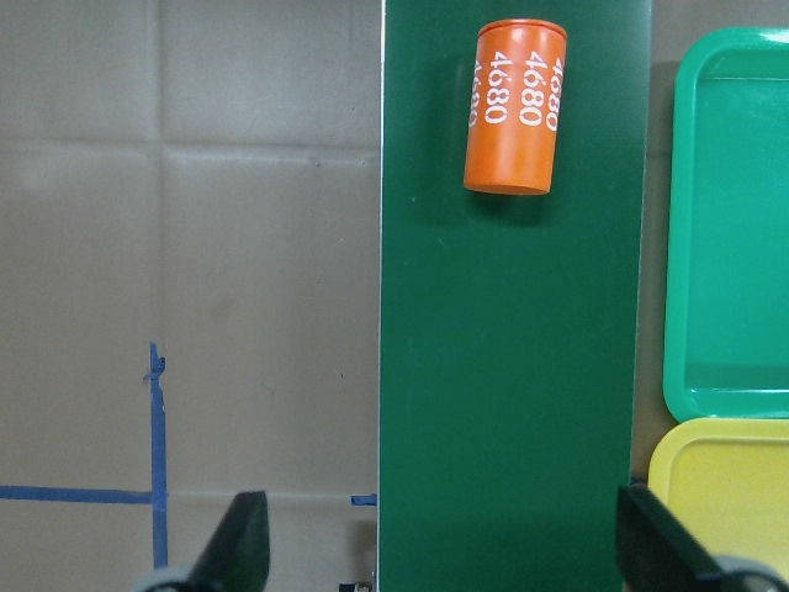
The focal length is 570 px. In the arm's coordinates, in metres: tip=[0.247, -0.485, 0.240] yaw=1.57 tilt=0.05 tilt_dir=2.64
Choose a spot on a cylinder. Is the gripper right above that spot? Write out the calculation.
Cylinder: at (519, 68)
Spot straight below the gripper: (412, 382)
Offset right in the image ≈ 0.052 m
Offset up in the image ≈ 0.162 m
Image right, in the arm's axes = (cos(yaw), sin(yaw)) = (cos(1.57), sin(1.57)) = (0.001, 1.000)
Image up, in the arm's axes = (-sin(yaw), cos(yaw)) = (-1.000, 0.001)
Move = offset right × image right + offset up × image up = 0.052 × (0.001, 1.000) + 0.162 × (-1.000, 0.001) = (-0.162, 0.052) m
New position = tip + move = (0.247, -0.485) + (-0.162, 0.052) = (0.085, -0.433) m
Distance to move = √((-0.162)² + 0.052²) = 0.170 m
Lined up (within 0.02 m)? 0.170 ≥ 0.02, so no
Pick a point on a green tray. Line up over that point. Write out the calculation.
Green tray: at (727, 299)
Spot straight below the gripper: (412, 382)
Offset right in the image ≈ 0.224 m
Offset up in the image ≈ 0.041 m
Image right, in the arm's axes = (cos(yaw), sin(yaw)) = (cos(1.57), sin(1.57)) = (0.001, 1.000)
Image up, in the arm's axes = (-sin(yaw), cos(yaw)) = (-1.000, 0.001)
Move = offset right × image right + offset up × image up = 0.224 × (0.001, 1.000) + 0.041 × (-1.000, 0.001) = (-0.041, 0.224) m
New position = tip + move = (0.247, -0.485) + (-0.041, 0.224) = (0.206, -0.261) m
Distance to move = √((-0.041)² + 0.224²) = 0.228 m
Lined up before the move (within 0.02 m)? 0.228 ≥ 0.02, so no
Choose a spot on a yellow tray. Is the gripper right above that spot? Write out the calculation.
Yellow tray: at (719, 471)
Spot straight below the gripper: (412, 382)
Offset right in the image ≈ 0.223 m
Offset up in the image ≈ -0.084 m
Image right, in the arm's axes = (cos(yaw), sin(yaw)) = (cos(1.57), sin(1.57)) = (0.001, 1.000)
Image up, in the arm's axes = (-sin(yaw), cos(yaw)) = (-1.000, 0.001)
Move = offset right × image right + offset up × image up = 0.223 × (0.001, 1.000) + (-0.084) × (-1.000, 0.001) = (0.084, 0.223) m
New position = tip + move = (0.247, -0.485) + (0.084, 0.223) = (0.331, -0.262) m
Distance to move = √(0.084² + 0.223²) = 0.238 m
Lined up (within 0.02 m)? 0.238 ≥ 0.02, so no
